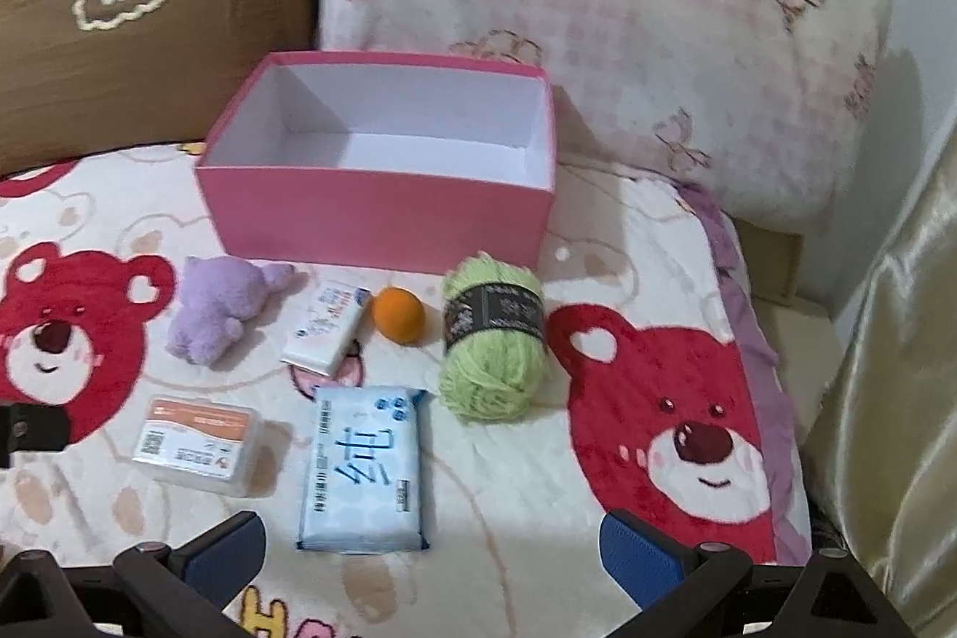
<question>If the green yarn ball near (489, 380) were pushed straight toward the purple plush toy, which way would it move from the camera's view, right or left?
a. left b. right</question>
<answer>a</answer>
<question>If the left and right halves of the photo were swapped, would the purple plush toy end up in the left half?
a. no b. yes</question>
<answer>a</answer>
